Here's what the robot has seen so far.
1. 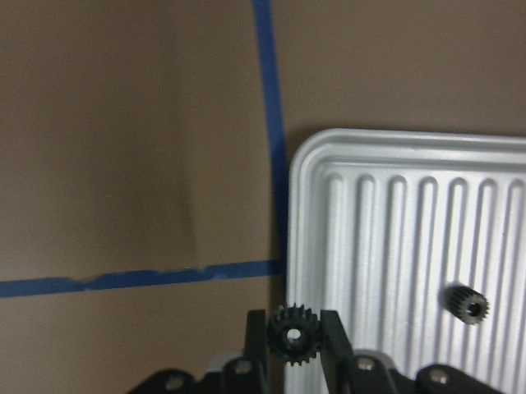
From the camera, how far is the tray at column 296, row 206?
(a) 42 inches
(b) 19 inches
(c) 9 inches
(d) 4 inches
(c)
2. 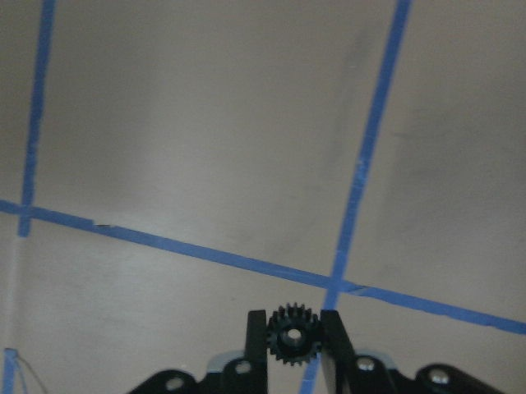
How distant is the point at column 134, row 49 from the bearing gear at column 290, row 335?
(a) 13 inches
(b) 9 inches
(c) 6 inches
(b)
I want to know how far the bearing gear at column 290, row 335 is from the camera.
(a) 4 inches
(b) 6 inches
(b)
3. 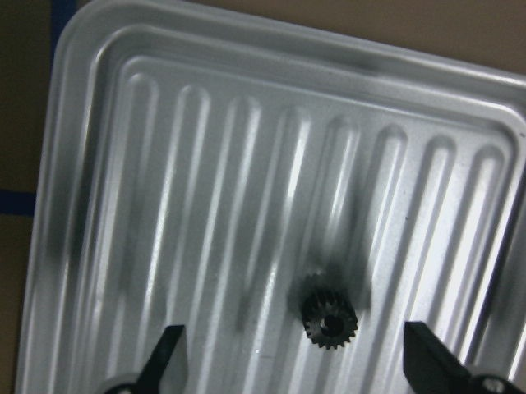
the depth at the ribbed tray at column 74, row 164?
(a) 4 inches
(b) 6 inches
(b)
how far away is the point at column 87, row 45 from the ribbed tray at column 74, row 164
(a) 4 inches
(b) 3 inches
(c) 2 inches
(c)
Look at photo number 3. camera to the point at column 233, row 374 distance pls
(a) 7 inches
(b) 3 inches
(a)
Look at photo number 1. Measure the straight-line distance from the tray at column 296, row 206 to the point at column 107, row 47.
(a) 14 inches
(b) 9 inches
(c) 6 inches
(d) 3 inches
(c)
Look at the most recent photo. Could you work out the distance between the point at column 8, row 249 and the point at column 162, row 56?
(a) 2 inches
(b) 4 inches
(b)
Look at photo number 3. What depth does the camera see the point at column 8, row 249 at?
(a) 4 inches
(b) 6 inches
(b)
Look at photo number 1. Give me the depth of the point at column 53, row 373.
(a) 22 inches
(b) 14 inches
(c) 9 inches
(c)
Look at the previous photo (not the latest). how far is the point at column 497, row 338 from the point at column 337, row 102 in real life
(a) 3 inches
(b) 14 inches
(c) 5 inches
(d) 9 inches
(d)
